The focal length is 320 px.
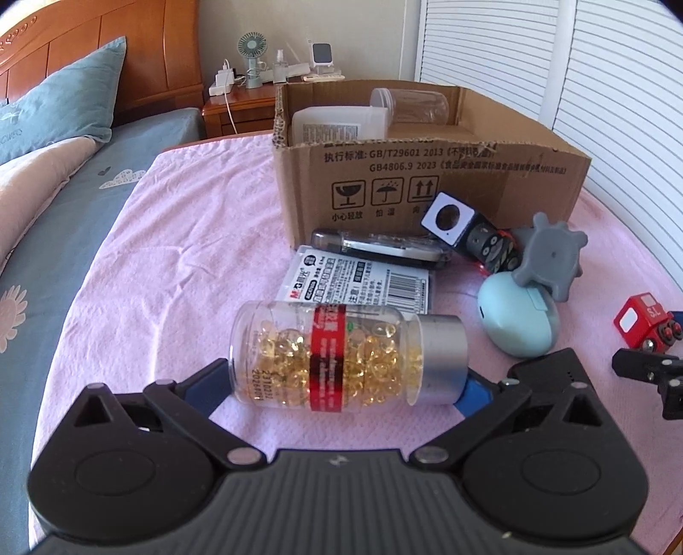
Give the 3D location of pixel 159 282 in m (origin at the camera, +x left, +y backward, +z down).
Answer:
(0.121, -0.193, -0.003)

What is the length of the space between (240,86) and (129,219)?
3.035 ft

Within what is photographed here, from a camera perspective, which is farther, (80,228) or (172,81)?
(172,81)

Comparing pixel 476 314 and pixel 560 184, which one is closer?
pixel 476 314

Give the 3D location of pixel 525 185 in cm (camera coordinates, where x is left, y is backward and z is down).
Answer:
(-13.9, -19.6, -7.5)

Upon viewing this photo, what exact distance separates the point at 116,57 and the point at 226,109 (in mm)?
486

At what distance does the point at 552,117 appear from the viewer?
500 millimetres

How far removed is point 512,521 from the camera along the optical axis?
0.036 metres

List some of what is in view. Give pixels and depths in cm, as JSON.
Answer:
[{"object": "teal case", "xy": [519, 316], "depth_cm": 14.9}, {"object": "pink cloth", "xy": [192, 239], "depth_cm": 22.3}, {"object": "pill bottle", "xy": [348, 352], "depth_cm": 11.3}]

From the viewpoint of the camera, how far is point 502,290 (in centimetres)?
16.2

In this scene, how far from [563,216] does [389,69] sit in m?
1.224

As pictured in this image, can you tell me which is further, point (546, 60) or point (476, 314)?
point (546, 60)

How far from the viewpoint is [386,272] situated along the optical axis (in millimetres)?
186

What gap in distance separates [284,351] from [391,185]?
121 millimetres

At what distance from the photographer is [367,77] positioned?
43.90 inches

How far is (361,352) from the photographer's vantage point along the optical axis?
0.114 meters

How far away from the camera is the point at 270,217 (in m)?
0.242

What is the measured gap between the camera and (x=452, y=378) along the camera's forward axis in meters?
0.109
